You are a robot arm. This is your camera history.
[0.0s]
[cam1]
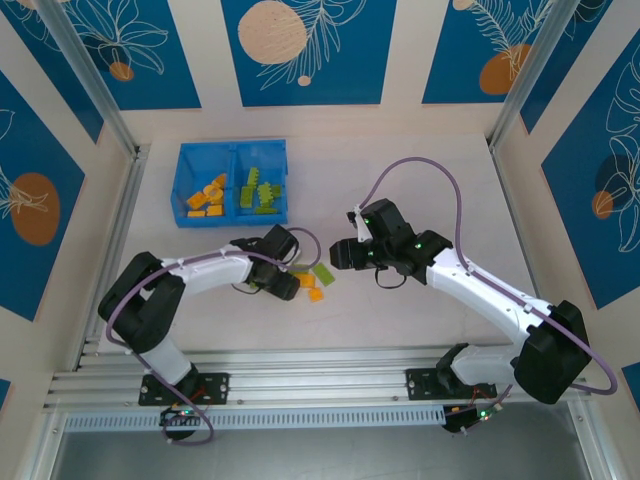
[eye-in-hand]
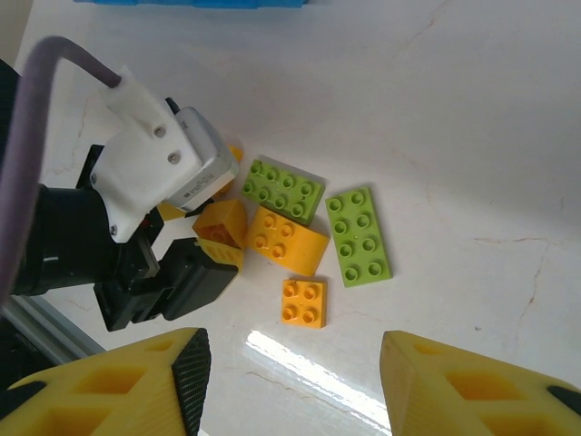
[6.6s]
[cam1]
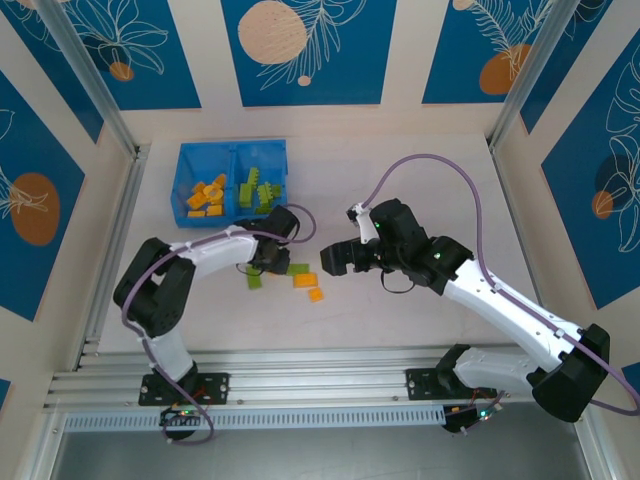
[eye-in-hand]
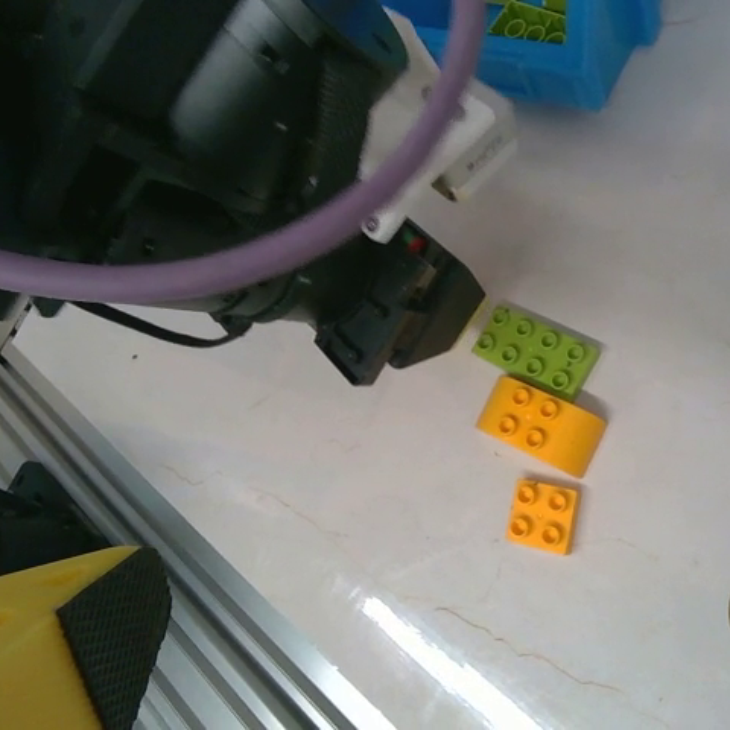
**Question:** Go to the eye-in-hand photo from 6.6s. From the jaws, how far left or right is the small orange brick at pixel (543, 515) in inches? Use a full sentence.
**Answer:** The off-center distance of the small orange brick at pixel (543, 515) from the gripper centerline is 1.9 inches right.

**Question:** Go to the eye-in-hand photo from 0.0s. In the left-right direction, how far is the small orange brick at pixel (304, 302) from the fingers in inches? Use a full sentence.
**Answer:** Seen from the wrist camera, the small orange brick at pixel (304, 302) is offset from the fingertips by 0.3 inches right.

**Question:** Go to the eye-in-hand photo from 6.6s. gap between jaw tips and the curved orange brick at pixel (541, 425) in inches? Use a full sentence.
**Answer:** From the end effector fingertips to the curved orange brick at pixel (541, 425) it is 8.3 inches.

